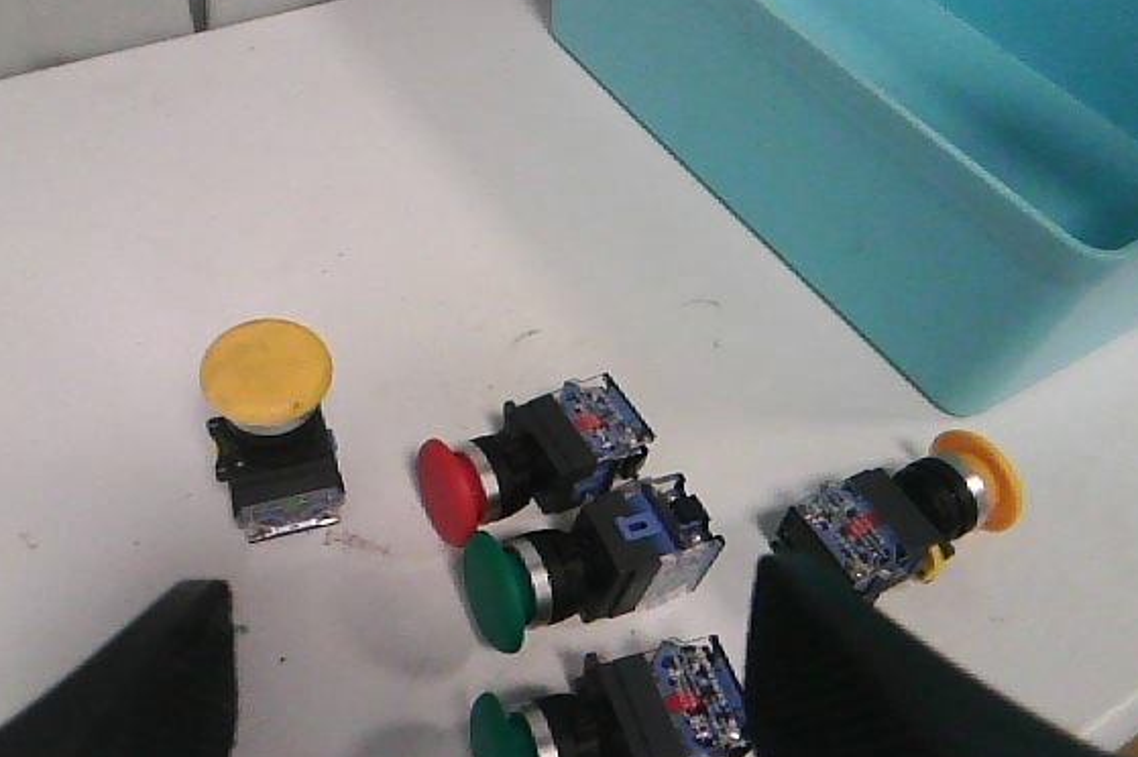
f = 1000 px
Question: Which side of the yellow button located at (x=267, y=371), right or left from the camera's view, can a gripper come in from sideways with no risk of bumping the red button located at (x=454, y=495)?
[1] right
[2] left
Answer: 2

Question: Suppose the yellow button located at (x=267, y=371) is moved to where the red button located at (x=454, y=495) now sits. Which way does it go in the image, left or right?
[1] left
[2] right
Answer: 2

